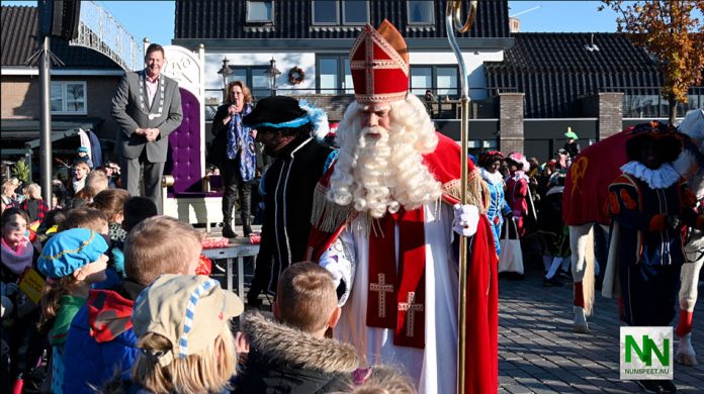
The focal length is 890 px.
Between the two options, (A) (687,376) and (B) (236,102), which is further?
(B) (236,102)

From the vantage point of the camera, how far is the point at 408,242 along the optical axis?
417cm

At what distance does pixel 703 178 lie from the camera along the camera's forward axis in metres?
7.27

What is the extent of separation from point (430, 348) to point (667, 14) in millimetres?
18057

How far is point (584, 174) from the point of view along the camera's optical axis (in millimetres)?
8672

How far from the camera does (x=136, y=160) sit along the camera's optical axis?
26.9 ft

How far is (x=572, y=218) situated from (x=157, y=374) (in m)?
6.67

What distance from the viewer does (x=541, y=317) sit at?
9.73 meters

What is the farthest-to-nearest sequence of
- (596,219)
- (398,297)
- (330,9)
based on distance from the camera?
(330,9)
(596,219)
(398,297)

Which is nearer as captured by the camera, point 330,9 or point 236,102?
point 236,102

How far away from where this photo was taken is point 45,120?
7.15 m

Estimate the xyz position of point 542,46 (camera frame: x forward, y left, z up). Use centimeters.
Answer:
(3666, -784, 618)

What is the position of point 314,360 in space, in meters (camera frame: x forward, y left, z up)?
(2.97, 0.13, -0.54)

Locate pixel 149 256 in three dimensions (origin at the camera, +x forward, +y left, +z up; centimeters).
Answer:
(352, 80, -23)

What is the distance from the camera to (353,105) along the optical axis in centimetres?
440

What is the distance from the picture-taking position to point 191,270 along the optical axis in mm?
3578

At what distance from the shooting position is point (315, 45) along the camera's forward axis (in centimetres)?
3372

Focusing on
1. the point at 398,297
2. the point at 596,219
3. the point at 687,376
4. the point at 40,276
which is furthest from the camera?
the point at 596,219

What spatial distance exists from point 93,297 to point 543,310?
7.48 m

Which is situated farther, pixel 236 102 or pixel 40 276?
pixel 236 102

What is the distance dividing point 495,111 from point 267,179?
26.4m

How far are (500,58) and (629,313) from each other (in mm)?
28522

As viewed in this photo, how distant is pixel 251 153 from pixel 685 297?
4.20 metres
